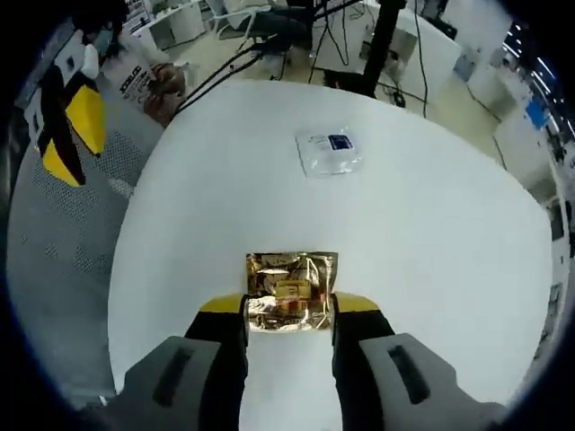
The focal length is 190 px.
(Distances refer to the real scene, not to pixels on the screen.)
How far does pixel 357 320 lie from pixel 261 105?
0.23 meters

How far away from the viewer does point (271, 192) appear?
166 millimetres

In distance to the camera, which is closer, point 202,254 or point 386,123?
point 202,254

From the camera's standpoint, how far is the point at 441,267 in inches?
5.54

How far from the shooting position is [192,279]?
14.4 cm

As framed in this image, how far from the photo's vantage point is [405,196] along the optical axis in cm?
16.4

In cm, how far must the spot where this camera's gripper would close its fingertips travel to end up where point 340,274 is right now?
3.5

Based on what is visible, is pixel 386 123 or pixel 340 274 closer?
pixel 340 274

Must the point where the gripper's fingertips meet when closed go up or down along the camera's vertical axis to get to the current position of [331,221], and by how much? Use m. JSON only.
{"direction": "up", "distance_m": 0.048}

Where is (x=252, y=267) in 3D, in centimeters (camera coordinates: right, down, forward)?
(-2.6, 3.9, 13.1)

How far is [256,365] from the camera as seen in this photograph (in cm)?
12.1

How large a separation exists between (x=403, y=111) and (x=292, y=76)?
142.2 cm

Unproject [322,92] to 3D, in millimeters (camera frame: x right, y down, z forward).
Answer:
(44, -156, 208)

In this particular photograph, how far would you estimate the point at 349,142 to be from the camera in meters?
0.18

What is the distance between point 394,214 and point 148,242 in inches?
9.59

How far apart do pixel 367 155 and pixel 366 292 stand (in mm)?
131

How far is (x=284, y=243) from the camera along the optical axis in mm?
153

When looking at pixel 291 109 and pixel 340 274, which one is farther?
pixel 291 109

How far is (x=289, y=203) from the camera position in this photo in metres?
0.16

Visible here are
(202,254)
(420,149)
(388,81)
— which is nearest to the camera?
(202,254)

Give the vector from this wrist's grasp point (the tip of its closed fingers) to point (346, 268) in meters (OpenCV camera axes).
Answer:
(0.035, -0.009, 0.018)

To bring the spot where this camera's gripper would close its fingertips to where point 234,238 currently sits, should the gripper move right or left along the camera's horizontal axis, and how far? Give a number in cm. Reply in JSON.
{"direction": "left", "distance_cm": 5.7}

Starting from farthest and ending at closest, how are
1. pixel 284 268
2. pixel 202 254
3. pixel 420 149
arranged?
pixel 420 149
pixel 202 254
pixel 284 268

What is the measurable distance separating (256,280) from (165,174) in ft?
0.50

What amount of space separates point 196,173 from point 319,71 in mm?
1643

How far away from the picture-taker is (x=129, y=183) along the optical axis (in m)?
0.17

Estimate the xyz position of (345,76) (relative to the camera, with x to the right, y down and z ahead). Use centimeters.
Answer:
(44.9, -108.2, 118.6)
